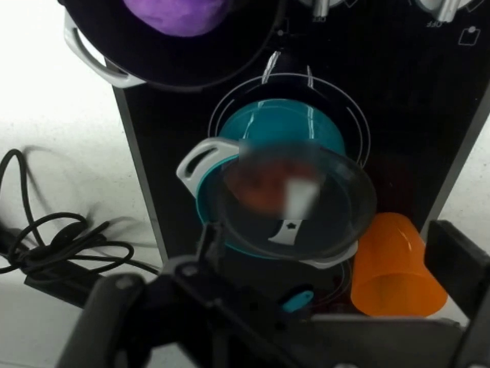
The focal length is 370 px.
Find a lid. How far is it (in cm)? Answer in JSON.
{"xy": [291, 197], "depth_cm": 24.8}
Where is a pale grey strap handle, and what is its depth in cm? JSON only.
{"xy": [121, 79], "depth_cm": 22.4}
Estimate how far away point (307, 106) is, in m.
0.289
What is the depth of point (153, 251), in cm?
48.4
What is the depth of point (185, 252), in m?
0.469
